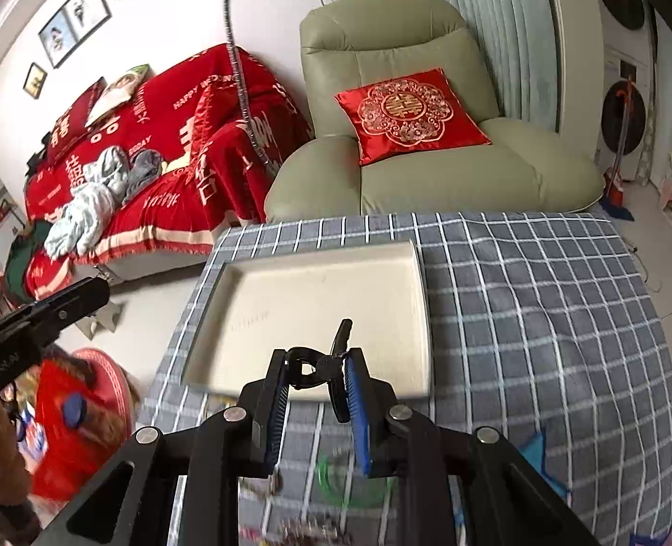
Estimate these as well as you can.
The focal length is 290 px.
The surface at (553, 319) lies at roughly 11.5 inches from the camera.
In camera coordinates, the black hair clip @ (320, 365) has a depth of 4.6 inches.
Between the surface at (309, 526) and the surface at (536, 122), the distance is 52.2 inches.
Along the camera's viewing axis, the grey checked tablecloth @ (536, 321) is 11.6 inches out.
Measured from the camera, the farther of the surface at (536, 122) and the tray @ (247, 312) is the surface at (536, 122).
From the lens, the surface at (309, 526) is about 8.1 inches away.
